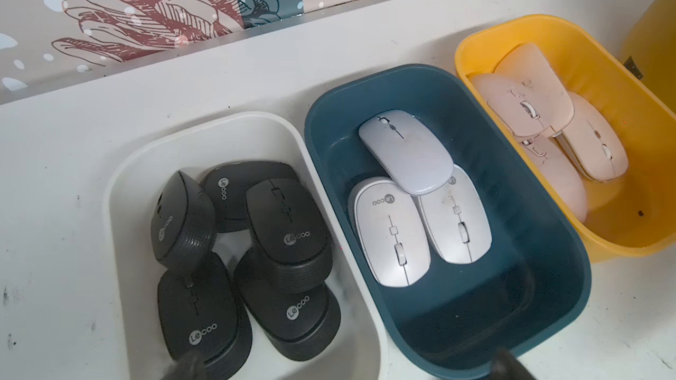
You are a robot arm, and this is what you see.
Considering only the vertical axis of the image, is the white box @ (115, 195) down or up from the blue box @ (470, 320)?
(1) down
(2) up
(2) up
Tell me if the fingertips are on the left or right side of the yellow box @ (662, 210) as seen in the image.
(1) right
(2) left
(2) left
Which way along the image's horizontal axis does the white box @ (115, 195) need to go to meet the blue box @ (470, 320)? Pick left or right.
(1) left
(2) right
(2) right
